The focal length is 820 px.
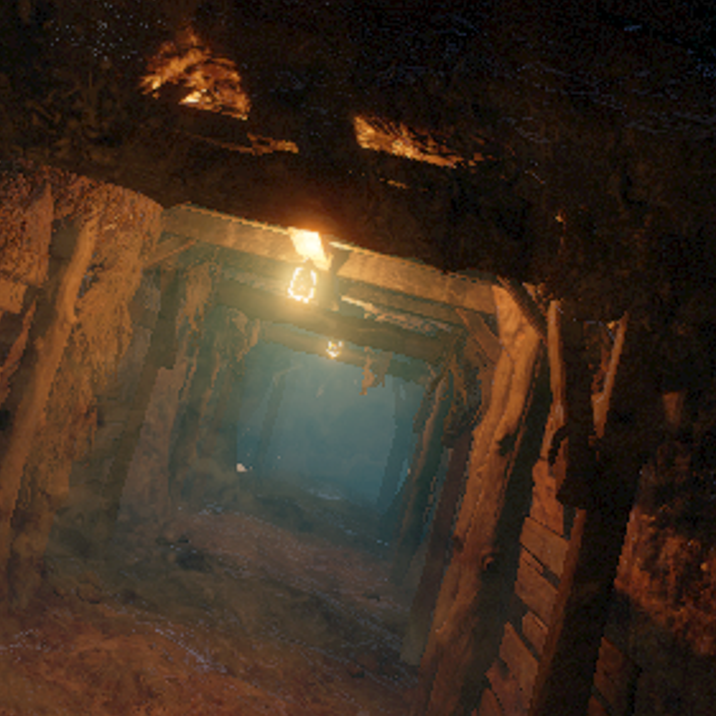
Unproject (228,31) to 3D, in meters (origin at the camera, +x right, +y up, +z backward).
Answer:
(-0.66, 1.67, -4.01)

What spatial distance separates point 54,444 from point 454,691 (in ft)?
14.0

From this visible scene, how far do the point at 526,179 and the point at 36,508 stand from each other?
581cm

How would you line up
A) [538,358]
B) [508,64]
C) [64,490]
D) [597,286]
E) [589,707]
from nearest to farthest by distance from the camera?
[508,64], [597,286], [589,707], [538,358], [64,490]

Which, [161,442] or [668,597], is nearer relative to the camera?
[668,597]

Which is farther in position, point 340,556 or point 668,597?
point 340,556

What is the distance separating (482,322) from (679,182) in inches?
183

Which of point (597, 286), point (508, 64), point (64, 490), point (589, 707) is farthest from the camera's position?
point (64, 490)

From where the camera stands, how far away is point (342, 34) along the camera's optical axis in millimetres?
3694

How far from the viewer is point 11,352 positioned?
7302 millimetres

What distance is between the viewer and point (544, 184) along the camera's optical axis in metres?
4.71

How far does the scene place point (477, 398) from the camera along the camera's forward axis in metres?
9.75

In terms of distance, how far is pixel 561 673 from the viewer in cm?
419

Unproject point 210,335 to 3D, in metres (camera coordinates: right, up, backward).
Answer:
(-2.65, 0.43, -14.37)

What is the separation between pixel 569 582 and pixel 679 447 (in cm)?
110

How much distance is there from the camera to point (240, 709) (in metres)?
7.17

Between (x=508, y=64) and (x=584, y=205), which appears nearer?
(x=508, y=64)

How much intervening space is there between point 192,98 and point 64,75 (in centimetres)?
78

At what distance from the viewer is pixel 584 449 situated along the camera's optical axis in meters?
4.30

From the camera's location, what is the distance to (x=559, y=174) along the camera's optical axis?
462cm

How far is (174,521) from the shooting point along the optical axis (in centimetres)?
1435

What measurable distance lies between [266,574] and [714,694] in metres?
8.30

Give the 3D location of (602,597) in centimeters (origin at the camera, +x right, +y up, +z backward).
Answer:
(117, -114, -420)
